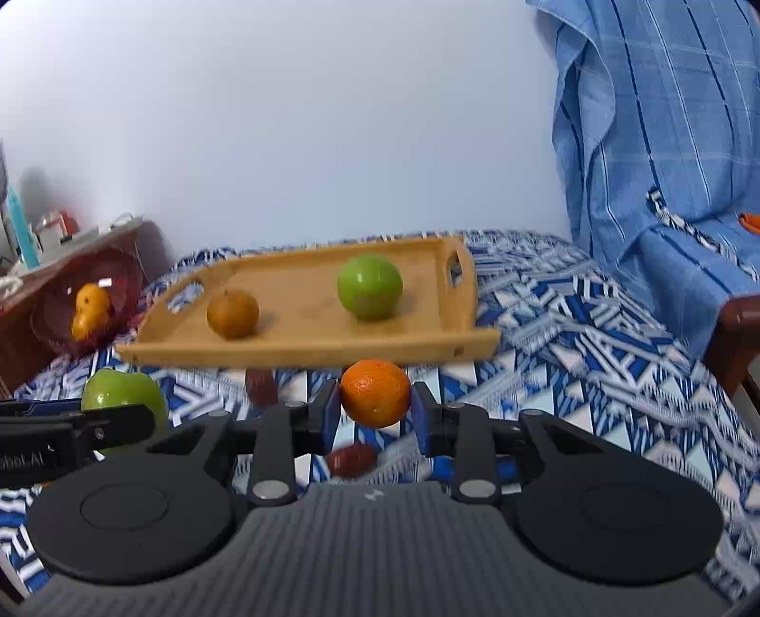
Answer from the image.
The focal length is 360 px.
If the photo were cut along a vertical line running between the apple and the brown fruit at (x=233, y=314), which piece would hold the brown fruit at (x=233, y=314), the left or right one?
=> left
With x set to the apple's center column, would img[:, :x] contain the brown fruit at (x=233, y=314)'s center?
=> yes
